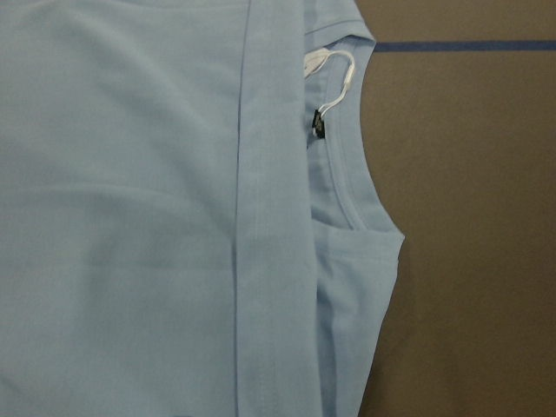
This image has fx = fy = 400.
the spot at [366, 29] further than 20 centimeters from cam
Yes.
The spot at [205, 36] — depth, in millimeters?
317 millimeters.
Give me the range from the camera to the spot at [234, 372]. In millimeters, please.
216 millimeters.
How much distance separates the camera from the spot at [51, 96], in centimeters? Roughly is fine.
30 centimeters.
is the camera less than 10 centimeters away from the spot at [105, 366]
No.
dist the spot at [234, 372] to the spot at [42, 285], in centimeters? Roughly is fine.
13 centimeters.
